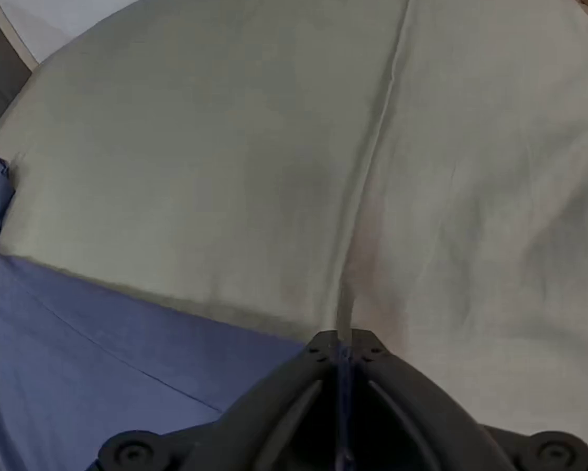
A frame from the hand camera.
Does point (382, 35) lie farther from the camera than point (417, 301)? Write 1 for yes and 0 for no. 1
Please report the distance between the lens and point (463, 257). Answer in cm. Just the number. 13.3
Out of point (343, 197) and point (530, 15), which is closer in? point (343, 197)
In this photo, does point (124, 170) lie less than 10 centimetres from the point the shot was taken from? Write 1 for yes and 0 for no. 0
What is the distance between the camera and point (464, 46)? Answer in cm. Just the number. 19.6
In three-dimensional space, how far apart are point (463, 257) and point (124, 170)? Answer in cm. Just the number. 25.6
